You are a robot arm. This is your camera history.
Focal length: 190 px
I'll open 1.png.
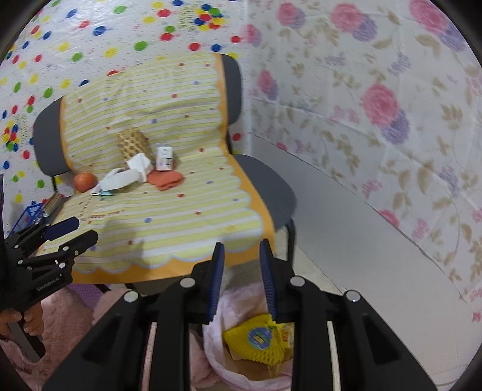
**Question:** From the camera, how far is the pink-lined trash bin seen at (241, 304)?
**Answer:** 41.7cm.

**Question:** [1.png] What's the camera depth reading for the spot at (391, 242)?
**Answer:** 38.2cm.

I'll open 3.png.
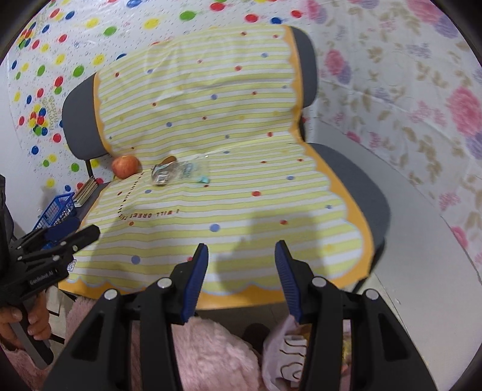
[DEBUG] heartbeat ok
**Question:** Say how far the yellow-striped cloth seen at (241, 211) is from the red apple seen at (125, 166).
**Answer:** 37.2cm.

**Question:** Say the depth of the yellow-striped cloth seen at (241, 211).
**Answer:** 29.0cm.

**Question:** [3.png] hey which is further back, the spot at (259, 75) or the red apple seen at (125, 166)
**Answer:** The red apple seen at (125, 166).

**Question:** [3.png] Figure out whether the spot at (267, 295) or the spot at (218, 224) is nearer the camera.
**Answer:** The spot at (267, 295).

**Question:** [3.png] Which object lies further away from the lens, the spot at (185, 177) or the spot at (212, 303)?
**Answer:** The spot at (185, 177).

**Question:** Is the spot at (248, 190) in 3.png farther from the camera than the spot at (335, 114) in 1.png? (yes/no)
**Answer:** No.

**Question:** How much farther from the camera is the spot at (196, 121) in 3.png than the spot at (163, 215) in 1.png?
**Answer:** 9.3cm.

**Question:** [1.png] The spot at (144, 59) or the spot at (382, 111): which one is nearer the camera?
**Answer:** The spot at (382, 111).

